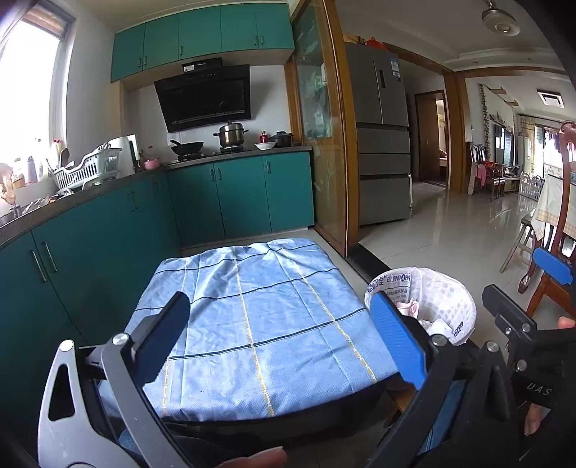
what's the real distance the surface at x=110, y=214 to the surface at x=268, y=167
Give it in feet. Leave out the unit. 4.3
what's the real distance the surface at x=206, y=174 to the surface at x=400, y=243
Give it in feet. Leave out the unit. 5.6
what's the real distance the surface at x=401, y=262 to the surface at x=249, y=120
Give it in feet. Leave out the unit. 6.4
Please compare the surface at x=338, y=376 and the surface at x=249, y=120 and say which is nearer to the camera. surface at x=338, y=376
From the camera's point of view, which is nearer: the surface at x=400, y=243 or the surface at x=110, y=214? surface at x=110, y=214
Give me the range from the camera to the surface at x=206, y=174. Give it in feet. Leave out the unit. 5.7
